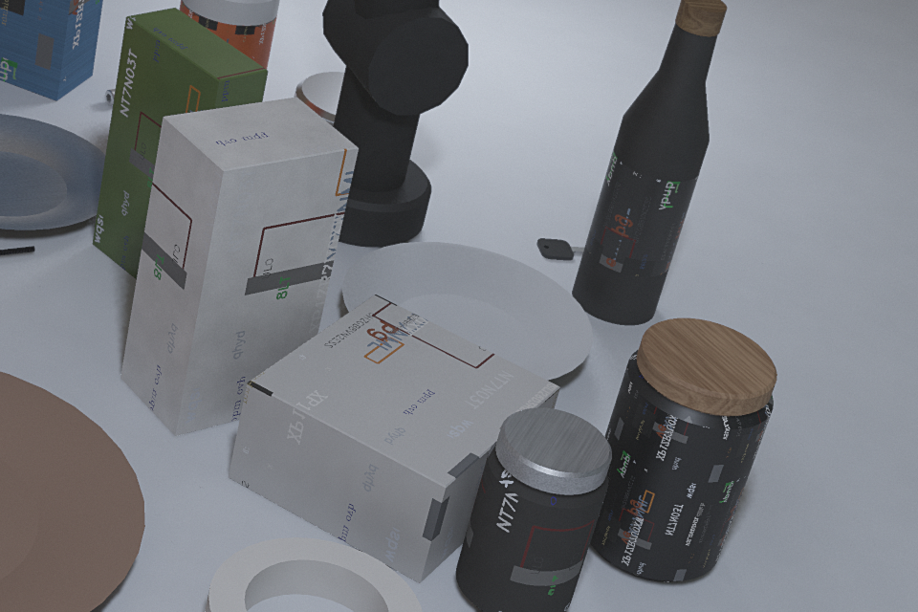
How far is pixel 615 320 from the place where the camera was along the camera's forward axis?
1.427 metres

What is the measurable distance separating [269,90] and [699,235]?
13.83 inches

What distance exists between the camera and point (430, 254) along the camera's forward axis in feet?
4.644

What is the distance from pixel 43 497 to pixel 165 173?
0.629ft

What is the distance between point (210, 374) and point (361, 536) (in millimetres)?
134

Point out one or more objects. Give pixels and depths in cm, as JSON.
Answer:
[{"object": "key", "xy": [557, 249], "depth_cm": 149.4}]

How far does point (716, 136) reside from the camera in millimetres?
1722

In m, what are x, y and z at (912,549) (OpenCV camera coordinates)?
(0.279, 0.150, 1.277)

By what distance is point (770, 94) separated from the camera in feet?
5.973

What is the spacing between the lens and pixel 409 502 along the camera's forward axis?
3.694 feet

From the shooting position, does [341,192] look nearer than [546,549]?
No

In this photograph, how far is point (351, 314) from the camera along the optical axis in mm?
1235

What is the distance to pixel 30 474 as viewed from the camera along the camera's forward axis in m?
1.142

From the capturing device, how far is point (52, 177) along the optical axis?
142.1 cm

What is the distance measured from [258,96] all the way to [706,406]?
1.130 ft

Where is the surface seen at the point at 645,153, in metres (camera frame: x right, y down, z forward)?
(0.123, -0.100, 1.363)

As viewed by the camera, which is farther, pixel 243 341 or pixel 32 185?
pixel 32 185

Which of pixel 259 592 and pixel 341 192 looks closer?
pixel 259 592
